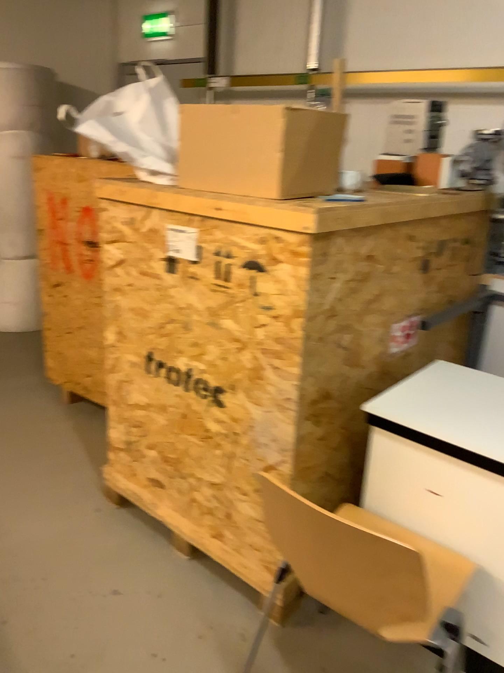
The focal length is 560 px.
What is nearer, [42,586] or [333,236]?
[333,236]

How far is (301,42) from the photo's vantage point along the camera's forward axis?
12.3 ft

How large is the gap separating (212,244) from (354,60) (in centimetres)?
242

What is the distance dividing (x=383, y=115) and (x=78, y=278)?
210cm

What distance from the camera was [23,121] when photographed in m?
4.13

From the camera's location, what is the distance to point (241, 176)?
1684 mm

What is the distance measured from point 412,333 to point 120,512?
4.75 feet

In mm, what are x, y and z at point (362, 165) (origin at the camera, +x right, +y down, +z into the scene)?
(712, -1044, 3572)

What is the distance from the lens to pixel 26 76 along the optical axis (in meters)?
4.25

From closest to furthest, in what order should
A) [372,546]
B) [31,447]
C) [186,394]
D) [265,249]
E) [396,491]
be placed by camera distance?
[372,546], [265,249], [396,491], [186,394], [31,447]

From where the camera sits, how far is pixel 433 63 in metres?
3.23

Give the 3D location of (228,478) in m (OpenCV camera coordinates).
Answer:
(-0.08, 0.51, 1.90)

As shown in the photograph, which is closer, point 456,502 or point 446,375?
point 456,502

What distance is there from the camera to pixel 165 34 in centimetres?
450

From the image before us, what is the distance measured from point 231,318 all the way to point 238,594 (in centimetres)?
102

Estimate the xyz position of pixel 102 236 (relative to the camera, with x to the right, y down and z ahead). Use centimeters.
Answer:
(-55, -34, 208)

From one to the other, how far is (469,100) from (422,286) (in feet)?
4.97

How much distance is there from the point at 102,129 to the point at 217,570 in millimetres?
1657

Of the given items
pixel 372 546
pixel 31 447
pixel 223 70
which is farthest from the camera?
pixel 223 70

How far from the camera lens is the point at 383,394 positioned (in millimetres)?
1893

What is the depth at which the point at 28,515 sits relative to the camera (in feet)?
7.69

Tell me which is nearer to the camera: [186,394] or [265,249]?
[265,249]

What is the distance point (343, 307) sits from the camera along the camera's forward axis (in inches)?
71.3
